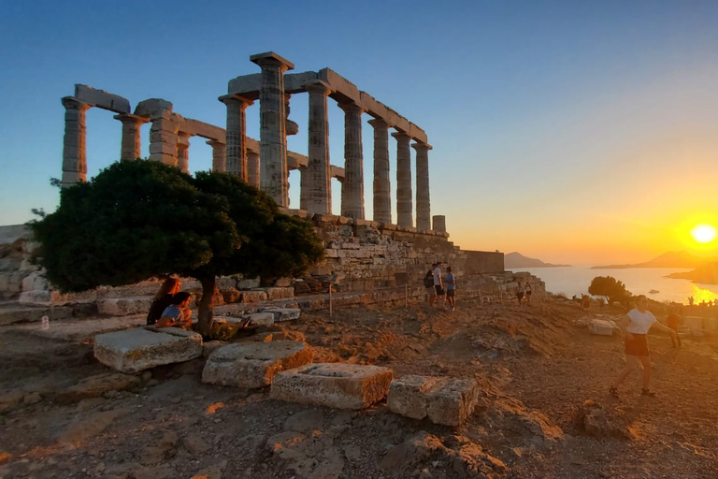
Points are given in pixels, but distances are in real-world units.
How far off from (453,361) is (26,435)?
20.8 feet

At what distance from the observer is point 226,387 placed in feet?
18.0

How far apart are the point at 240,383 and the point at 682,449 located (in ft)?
16.6

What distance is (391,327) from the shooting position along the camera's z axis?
1052 centimetres

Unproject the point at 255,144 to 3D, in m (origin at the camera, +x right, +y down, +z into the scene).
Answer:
(-5.83, -5.36, 23.75)

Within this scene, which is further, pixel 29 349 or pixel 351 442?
pixel 29 349

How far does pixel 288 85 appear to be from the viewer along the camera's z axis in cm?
1753

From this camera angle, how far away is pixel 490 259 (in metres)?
26.8

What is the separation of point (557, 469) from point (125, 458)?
12.8 ft

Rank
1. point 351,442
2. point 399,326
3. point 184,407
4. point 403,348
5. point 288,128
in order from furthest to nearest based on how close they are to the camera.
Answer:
point 288,128 → point 399,326 → point 403,348 → point 184,407 → point 351,442

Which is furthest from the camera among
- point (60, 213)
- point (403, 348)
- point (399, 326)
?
point (399, 326)

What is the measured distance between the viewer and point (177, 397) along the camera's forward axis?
520 centimetres

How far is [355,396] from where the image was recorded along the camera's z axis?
4664mm

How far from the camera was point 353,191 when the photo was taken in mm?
19375

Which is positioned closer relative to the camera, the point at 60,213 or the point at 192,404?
the point at 192,404

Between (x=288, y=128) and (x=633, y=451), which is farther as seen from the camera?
(x=288, y=128)

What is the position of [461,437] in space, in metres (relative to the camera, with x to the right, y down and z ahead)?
(1.00, 1.93, 4.10)

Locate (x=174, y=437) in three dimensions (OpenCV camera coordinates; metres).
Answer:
(-1.80, 1.93, 4.10)

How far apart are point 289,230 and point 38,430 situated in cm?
421

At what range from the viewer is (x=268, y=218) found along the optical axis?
7.15 m

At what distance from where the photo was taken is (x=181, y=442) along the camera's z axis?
4051mm

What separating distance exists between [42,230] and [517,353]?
8.64 metres

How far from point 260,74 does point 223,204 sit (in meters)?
12.4
